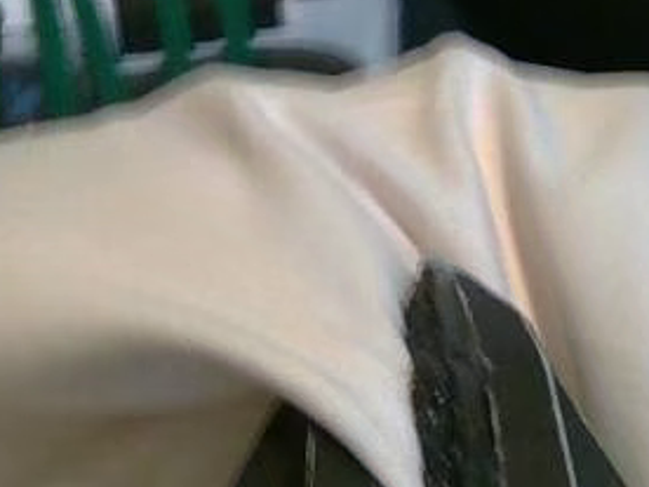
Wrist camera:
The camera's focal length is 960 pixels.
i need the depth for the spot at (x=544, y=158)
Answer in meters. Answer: 0.127 m.
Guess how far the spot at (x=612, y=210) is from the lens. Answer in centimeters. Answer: The spot at (x=612, y=210) sits about 11.7 cm away.
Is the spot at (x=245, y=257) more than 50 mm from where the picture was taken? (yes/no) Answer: yes
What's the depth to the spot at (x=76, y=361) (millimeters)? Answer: Looks like 99 mm.
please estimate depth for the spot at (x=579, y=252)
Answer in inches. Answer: The spot at (x=579, y=252) sits about 4.4 in away.
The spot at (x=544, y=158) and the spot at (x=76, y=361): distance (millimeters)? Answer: Best guess: 66 mm.
